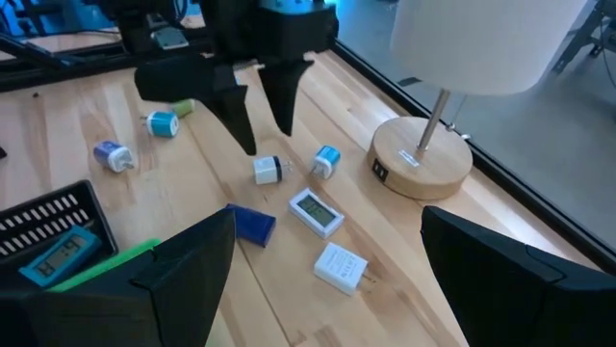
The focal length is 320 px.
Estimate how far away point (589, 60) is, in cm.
280.7
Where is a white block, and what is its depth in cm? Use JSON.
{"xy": [339, 265], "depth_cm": 32.5}
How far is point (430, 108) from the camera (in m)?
0.536
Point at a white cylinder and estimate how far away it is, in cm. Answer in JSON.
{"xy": [475, 46], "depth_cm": 26.4}
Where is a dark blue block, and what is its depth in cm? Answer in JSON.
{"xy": [255, 225], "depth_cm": 35.8}
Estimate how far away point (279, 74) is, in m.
0.305
